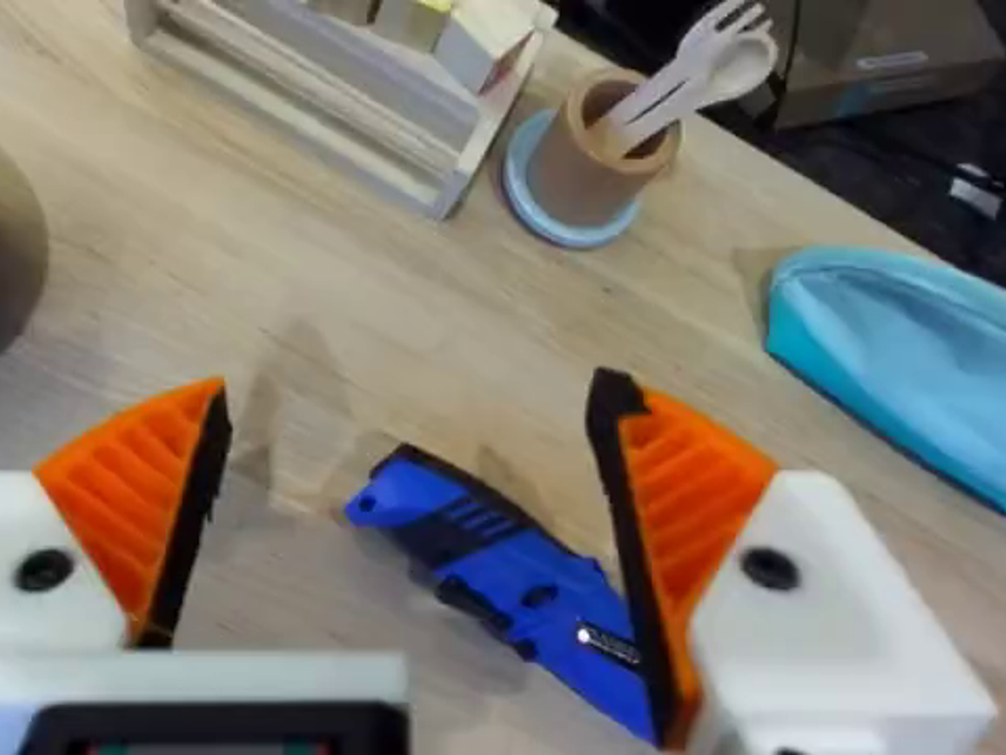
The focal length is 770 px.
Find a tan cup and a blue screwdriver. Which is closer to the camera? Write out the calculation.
Tan cup: at (610, 128), depth ≈ 37.0 cm
Blue screwdriver: at (520, 577), depth ≈ 32.6 cm
Compare the depths: 32.6 < 37.0
Answer: blue screwdriver
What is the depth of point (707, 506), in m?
0.140
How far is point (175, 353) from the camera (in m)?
0.355
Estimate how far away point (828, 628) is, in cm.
10.9
